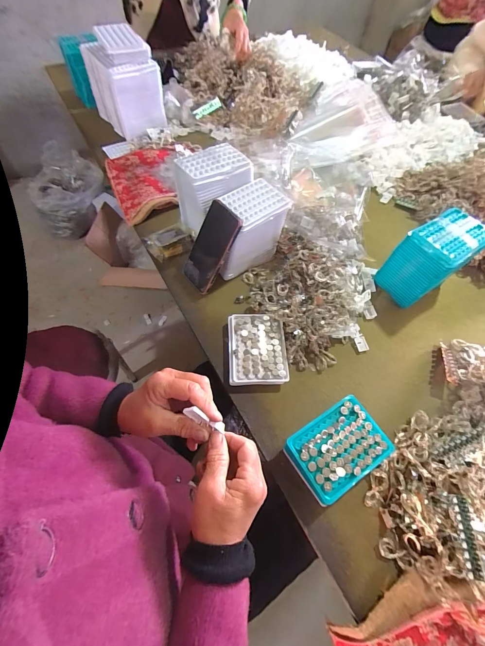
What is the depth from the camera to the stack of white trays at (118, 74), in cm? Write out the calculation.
Opposite edges: (106, 24), (139, 137)
Real size across the view ≈ 31.3 cm
Apparent size = √((139 − 106)² + (137 − 24)²) = 118 px
Focal length ≈ 290 px
Depth = focal length × real size ÷ apparent size = 290 × 31.3 ÷ 118 = 76.9 cm
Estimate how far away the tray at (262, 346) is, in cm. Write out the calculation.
Opposite edges: (258, 314), (258, 385)
Real size across the view ≈ 12.8 cm
Apparent size = 385 − 314 = 71 px
Depth = focal length × real size ÷ apparent size = 290 × 12.8 ÷ 71 = 52.3 cm
